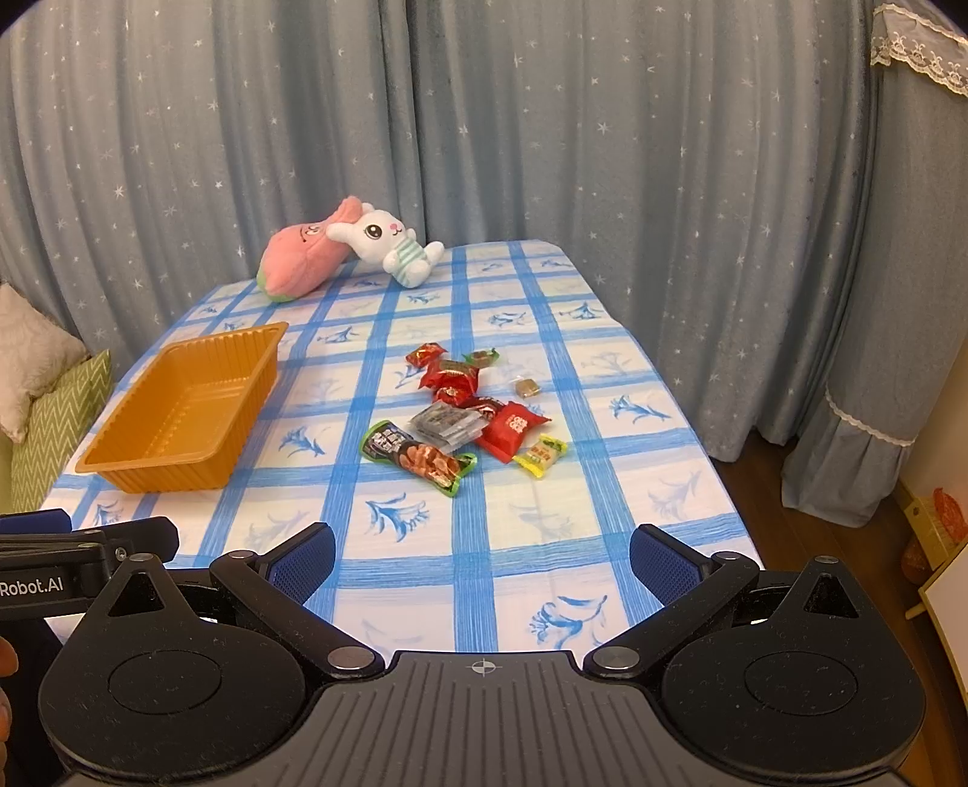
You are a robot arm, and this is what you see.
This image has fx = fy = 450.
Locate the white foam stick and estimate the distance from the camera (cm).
I don't see any white foam stick in this image.
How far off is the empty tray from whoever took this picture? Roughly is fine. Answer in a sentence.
The depth of the empty tray is 52 centimeters.
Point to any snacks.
<466, 418>
